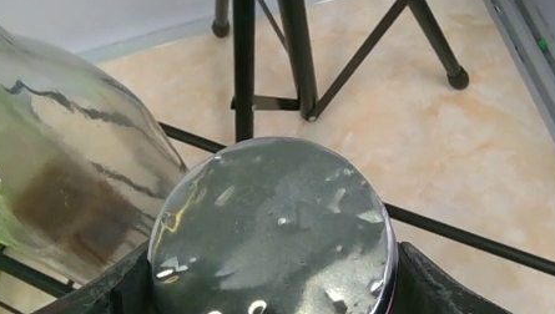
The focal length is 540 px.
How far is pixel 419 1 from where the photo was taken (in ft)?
1.287

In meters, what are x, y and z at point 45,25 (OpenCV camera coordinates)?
(-0.243, -0.137, 0.576)

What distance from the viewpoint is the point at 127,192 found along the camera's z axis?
0.523ft

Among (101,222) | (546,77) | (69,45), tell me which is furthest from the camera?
(69,45)

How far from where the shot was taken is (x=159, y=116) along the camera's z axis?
21.52 inches

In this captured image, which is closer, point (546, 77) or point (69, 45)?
point (546, 77)

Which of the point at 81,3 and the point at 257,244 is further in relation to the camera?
the point at 81,3

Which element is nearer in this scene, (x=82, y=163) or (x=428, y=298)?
(x=428, y=298)

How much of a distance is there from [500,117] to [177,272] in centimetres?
43.4

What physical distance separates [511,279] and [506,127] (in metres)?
0.140

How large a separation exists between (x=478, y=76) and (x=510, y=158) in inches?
3.54

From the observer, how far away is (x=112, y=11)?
1.906ft

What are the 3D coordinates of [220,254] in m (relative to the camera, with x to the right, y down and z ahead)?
(-0.013, 0.023, 0.126)

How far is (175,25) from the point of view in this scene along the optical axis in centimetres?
60.0

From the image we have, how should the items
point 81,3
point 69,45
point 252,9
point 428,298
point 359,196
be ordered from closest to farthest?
point 428,298 < point 359,196 < point 252,9 < point 81,3 < point 69,45

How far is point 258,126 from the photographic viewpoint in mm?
522

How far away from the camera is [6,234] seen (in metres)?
0.146

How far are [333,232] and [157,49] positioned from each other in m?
0.500

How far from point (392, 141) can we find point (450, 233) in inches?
11.52

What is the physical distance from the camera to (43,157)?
136mm

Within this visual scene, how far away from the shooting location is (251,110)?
1.156ft

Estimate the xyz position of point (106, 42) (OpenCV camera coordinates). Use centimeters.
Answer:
(-19.0, -12.7, 61.1)

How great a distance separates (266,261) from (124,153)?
0.189ft
